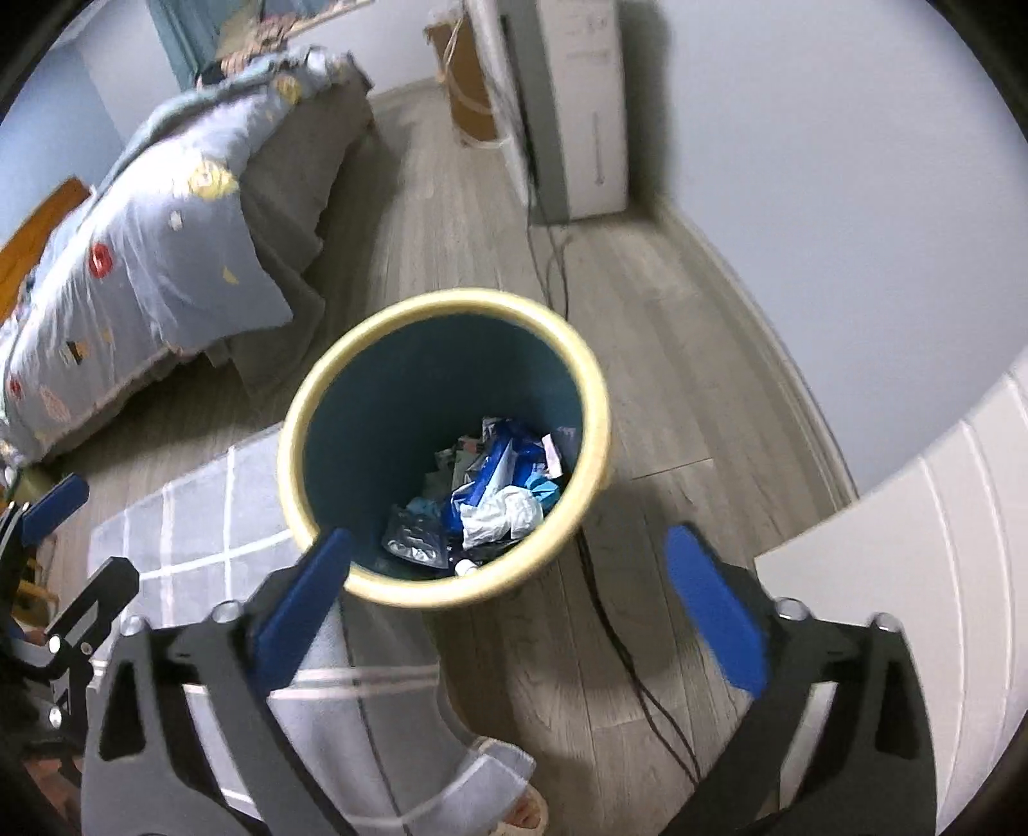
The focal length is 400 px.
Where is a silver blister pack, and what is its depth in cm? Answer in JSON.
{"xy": [415, 544], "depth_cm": 37.5}
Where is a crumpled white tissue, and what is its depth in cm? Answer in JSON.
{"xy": [502, 515], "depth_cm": 39.7}
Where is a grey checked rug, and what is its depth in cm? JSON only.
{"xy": [193, 534], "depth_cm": 30.4}
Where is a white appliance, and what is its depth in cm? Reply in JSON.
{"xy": [572, 97], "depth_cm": 54.5}
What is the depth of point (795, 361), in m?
0.444
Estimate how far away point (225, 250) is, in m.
0.430
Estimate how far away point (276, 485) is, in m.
0.308
